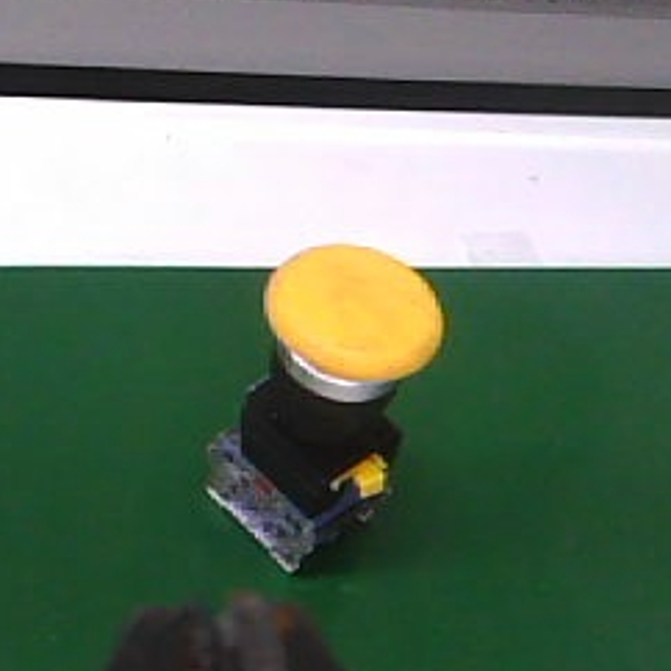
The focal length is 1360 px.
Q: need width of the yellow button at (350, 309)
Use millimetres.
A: approximately 36 mm
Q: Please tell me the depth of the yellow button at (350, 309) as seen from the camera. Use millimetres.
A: approximately 280 mm
